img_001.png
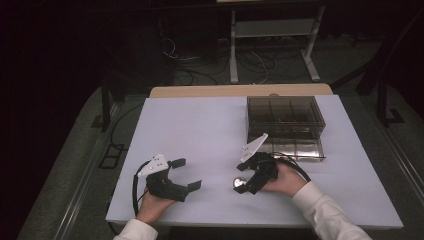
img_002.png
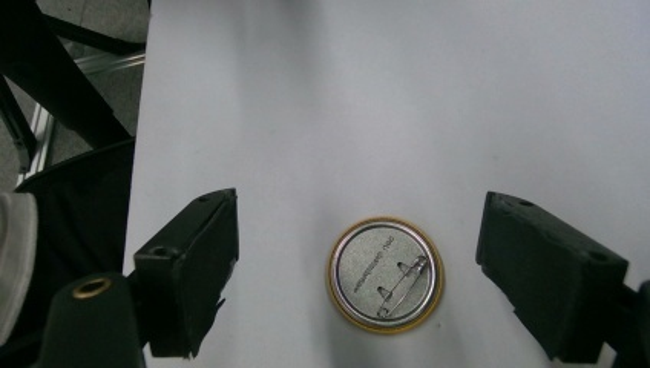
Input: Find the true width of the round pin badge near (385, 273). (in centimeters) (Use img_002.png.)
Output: roughly 4.4 centimetres
